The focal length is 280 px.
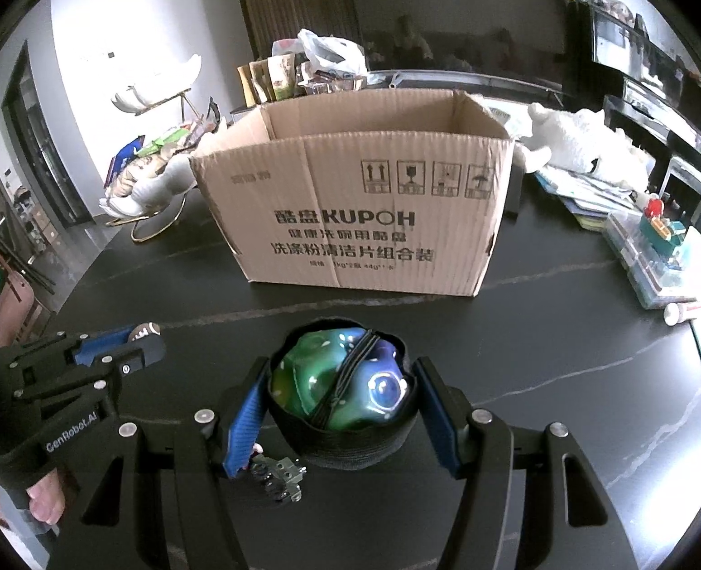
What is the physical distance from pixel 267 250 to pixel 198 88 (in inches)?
118.38

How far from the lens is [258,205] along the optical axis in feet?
0.649

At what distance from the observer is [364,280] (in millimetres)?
247

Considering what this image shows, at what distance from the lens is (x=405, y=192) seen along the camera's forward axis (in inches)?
6.58

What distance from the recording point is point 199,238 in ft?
1.206

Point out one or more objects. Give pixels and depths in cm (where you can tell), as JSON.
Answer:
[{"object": "small white tube", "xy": [682, 312]}, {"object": "football", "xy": [145, 331], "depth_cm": 14.3}, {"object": "open cardboard box", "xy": [356, 218], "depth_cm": 19.2}, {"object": "small grey toy vehicle", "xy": [279, 478], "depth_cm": 13.9}, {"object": "white plush toy", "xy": [587, 141]}, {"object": "round green-and-blue pouch", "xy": [342, 384], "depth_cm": 8.5}]

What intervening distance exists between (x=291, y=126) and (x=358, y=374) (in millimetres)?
285

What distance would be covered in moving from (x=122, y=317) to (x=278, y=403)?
13.68 inches

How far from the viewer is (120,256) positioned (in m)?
0.390

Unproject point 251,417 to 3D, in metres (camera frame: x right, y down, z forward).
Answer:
(-0.033, 0.044, 0.081)

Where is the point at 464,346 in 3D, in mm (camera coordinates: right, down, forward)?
(93, 50, 210)

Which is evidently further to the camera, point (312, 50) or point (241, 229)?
point (312, 50)

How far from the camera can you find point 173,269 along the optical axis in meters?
0.329

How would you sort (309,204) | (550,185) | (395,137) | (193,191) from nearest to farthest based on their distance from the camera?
(395,137) → (309,204) → (550,185) → (193,191)

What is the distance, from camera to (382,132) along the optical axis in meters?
0.141

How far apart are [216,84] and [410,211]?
329.8cm

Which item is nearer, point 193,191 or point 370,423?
point 370,423

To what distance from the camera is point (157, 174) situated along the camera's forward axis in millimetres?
332
